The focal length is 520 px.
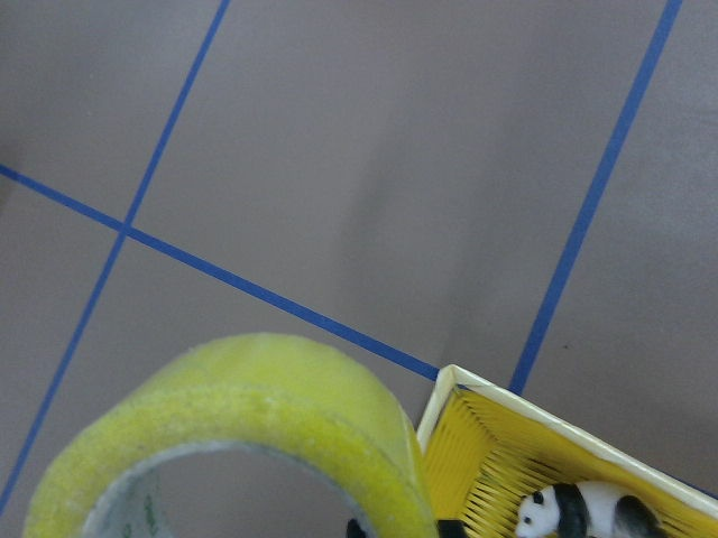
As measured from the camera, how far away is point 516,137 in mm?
440

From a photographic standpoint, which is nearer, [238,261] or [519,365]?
[519,365]

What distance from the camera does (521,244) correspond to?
1.378 feet

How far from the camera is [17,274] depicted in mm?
643

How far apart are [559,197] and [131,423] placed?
1.244ft

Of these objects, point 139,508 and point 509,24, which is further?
point 509,24

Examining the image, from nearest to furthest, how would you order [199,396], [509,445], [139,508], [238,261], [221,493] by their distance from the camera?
[199,396], [139,508], [509,445], [221,493], [238,261]

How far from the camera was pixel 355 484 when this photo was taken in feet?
0.36

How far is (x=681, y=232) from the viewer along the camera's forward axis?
14.71 inches

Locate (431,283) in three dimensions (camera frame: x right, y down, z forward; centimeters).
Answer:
(6.2, 1.4, 44.5)

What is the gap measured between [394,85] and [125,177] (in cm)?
33.3

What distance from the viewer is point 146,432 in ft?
0.36

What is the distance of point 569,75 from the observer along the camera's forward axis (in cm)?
43.2

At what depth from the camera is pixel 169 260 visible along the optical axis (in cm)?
56.9

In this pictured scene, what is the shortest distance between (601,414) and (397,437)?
30.1 cm

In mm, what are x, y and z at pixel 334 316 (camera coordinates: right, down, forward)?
(-22, 46, 477)

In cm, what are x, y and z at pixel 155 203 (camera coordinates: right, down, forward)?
(-24.2, -7.6, 61.4)

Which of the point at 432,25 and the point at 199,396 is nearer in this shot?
the point at 199,396

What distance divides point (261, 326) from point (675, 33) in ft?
1.42

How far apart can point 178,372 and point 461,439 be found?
29.1 cm

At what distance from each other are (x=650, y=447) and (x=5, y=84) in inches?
35.55

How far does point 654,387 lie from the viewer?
36.0 centimetres

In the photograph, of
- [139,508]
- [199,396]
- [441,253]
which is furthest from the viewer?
[441,253]
